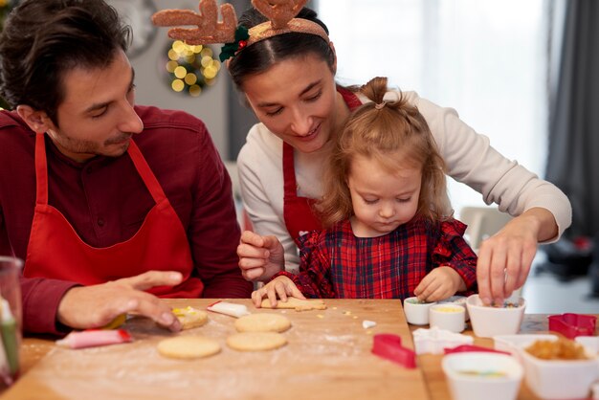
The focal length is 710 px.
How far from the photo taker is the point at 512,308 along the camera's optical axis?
1227mm

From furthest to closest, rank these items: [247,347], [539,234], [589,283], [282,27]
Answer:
[589,283], [282,27], [539,234], [247,347]

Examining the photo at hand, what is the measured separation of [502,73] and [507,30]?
0.31 m

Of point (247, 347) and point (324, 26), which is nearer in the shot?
point (247, 347)

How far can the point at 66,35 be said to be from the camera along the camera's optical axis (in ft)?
4.91

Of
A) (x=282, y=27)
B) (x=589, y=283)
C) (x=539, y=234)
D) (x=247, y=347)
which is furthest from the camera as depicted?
(x=589, y=283)

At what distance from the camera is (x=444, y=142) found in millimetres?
1778

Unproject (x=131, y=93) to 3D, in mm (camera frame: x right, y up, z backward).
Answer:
(-396, 251, -1667)

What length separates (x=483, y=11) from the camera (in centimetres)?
507

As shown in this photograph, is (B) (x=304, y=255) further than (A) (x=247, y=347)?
Yes

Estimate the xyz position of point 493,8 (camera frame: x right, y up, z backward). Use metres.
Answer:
(1.39, 1.37, -5.06)

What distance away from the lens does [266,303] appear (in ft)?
4.70

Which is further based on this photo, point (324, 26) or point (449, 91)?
point (449, 91)

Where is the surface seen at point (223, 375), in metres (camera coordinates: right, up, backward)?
(-0.11, -0.26, -1.04)

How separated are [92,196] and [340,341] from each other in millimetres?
792

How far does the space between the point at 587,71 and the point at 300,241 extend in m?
4.14

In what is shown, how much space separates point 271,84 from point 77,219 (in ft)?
1.84

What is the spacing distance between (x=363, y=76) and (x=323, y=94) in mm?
3489

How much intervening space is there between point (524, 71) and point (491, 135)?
20.4 inches

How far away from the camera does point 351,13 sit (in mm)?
5117

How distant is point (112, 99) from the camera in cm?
156

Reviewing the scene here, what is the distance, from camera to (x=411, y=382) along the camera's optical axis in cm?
101

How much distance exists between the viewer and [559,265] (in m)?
4.99
